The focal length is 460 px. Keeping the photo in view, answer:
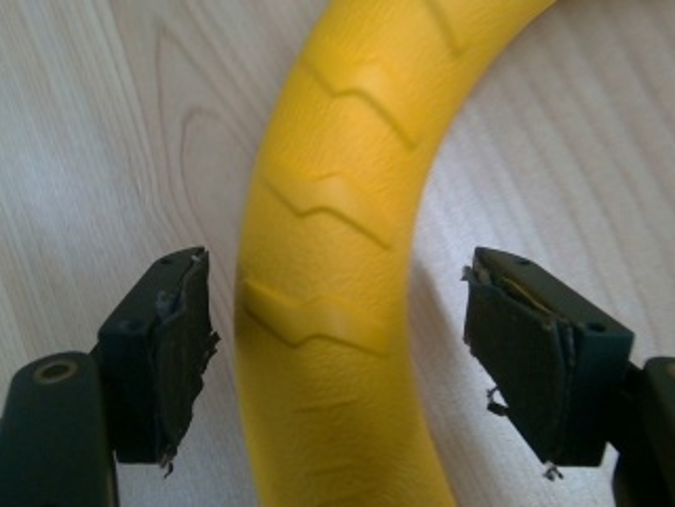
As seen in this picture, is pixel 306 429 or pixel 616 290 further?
pixel 616 290

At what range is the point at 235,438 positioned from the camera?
0.425 ft

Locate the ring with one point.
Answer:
(336, 210)

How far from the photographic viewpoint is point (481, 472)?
0.130m

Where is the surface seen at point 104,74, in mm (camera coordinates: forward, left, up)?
(139, 74, 56)

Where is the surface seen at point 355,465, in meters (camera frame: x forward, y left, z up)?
(0.089, -0.003, -0.041)

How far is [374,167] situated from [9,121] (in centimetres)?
12.2

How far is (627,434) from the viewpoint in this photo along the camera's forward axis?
0.231 feet

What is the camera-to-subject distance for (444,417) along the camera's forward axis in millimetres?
131

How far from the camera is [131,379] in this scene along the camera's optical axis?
65 mm

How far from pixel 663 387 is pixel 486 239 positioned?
74 millimetres

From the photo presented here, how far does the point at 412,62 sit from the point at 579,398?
0.229 ft

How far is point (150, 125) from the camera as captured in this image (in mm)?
137

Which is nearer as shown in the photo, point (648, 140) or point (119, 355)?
point (119, 355)

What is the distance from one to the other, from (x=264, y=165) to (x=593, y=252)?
0.096 m

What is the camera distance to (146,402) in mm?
66

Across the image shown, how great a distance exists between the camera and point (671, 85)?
138 millimetres

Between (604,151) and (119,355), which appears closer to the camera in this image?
(119,355)
